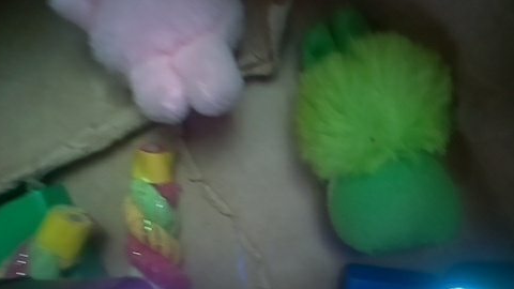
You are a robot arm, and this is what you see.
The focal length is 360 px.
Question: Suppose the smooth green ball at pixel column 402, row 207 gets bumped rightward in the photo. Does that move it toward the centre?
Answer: no

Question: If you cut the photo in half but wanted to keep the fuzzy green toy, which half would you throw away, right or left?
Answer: left

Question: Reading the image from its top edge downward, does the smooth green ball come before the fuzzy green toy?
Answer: no

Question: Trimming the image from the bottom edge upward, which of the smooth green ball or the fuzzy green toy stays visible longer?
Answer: the fuzzy green toy

